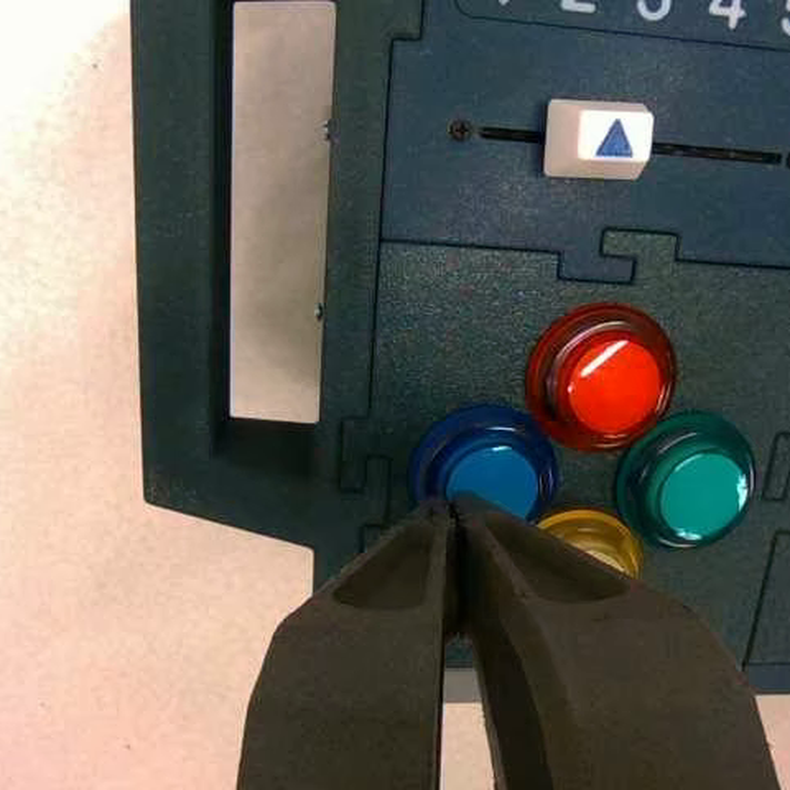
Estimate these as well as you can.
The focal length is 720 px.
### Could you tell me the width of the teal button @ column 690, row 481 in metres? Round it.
Somewhere near 0.03 metres.

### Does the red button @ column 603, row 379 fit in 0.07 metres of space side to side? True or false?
True.

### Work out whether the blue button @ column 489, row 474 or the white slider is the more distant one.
The blue button is further away.

